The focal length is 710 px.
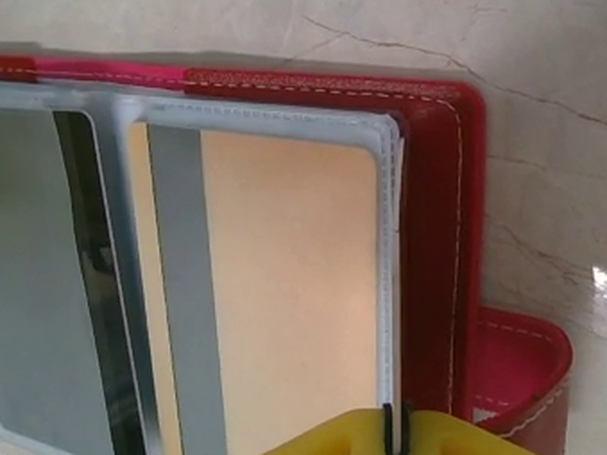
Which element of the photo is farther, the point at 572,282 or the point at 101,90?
the point at 101,90

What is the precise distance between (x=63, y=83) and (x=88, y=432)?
0.085 meters

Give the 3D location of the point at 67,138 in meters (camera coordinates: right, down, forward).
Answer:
(-0.049, -0.019, 0.152)

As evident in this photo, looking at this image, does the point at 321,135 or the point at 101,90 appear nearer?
the point at 321,135

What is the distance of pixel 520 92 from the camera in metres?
0.110

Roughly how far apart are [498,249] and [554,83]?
0.102ft

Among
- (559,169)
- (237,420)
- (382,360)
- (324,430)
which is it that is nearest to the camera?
(324,430)

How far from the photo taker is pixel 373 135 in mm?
117

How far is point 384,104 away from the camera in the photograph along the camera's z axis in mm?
120

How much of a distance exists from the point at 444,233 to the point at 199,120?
5.0cm

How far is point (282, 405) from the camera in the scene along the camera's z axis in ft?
0.483

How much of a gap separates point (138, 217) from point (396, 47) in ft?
0.211

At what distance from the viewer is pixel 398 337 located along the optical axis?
12.7 centimetres

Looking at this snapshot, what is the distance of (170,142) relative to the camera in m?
0.137

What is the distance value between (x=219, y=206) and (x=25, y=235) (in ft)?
0.188

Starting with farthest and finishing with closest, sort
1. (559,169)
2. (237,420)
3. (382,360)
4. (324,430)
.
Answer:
(237,420), (382,360), (559,169), (324,430)

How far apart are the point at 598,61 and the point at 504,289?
0.143 feet

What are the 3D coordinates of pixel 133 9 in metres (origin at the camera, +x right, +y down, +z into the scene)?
(-0.034, -0.044, 0.144)

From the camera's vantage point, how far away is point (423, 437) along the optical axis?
82 millimetres

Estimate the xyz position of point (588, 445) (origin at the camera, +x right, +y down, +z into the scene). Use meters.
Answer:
(0.053, 0.040, 0.127)

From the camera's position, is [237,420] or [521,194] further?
[237,420]

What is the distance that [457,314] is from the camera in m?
0.125

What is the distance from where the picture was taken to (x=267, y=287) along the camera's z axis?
0.452ft
